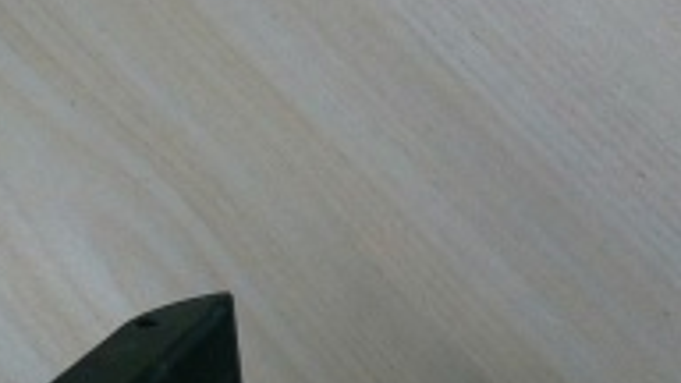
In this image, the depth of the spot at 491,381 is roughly 6 inches.
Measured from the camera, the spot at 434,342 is 6 inches away.
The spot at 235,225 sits 6 inches from the camera.
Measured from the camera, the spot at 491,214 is 6 inches away.
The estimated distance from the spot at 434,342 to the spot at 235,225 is 2 inches.
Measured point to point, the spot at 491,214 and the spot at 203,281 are 2 inches apart.
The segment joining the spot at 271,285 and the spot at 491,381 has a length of 2 inches.
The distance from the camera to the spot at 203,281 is 6 inches.
